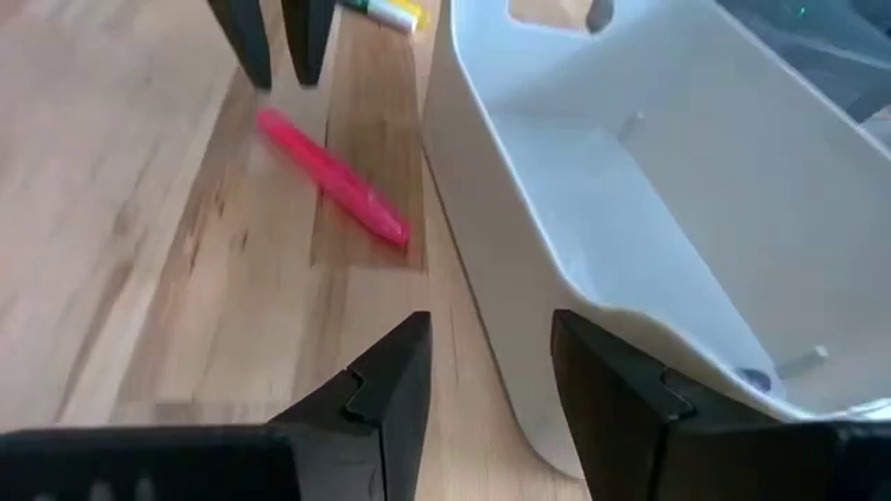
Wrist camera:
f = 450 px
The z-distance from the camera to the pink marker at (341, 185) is 17.8cm.
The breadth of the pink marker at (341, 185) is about 1.4cm.
